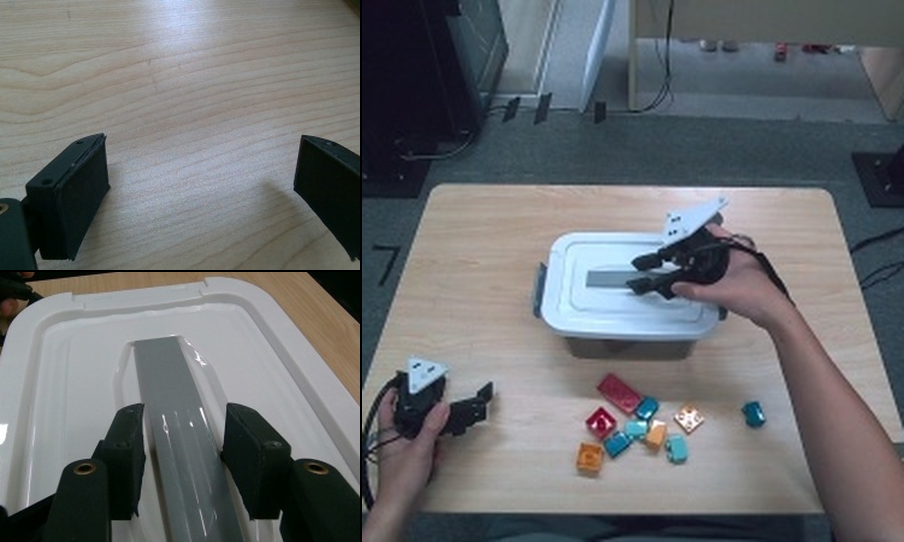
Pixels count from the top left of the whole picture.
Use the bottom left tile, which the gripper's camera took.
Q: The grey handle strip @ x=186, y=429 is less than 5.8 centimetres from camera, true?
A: No.
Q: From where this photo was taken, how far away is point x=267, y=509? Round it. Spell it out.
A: Eight centimetres.
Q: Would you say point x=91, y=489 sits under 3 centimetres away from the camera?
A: No.
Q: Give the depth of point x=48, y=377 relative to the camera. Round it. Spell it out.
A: Eighteen centimetres.
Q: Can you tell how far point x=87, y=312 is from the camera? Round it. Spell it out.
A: Twenty-one centimetres.
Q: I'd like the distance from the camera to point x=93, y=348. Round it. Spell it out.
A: Nineteen centimetres.
